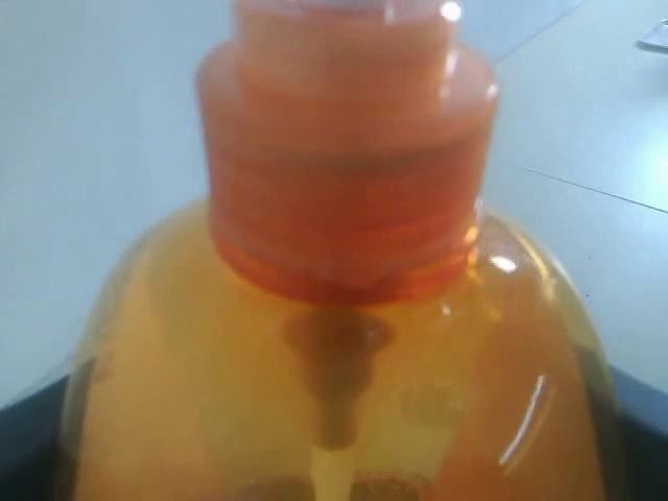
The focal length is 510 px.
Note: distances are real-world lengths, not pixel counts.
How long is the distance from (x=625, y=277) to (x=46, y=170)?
606 mm

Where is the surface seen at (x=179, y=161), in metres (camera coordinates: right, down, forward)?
(-0.166, -0.072, 0.561)

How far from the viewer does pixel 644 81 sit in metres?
0.97

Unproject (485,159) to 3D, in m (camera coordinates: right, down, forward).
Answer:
(0.234, -0.103, 0.780)

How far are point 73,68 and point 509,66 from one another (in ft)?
2.90

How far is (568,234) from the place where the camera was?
64.9cm

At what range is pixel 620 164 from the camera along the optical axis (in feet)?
2.50

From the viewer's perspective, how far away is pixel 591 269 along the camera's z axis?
0.60m

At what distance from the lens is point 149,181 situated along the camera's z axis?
0.54m

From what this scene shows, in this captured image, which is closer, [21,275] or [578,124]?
[21,275]

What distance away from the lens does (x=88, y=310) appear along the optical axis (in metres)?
0.55

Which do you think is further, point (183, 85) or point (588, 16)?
point (588, 16)

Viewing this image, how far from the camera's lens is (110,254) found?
1.773ft

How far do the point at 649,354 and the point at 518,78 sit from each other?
66.8cm

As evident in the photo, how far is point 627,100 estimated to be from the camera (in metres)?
0.92

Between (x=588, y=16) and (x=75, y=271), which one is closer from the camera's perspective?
(x=75, y=271)

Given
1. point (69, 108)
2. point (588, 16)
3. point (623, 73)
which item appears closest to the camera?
point (69, 108)

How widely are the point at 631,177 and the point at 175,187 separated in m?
0.62

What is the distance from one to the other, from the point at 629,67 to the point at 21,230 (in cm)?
108.4

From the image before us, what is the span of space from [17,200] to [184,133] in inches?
6.80

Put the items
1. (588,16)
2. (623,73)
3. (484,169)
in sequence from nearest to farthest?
1. (484,169)
2. (623,73)
3. (588,16)

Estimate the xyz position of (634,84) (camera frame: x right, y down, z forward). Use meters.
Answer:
(0.564, -0.268, 0.969)

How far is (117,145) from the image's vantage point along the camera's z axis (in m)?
0.50
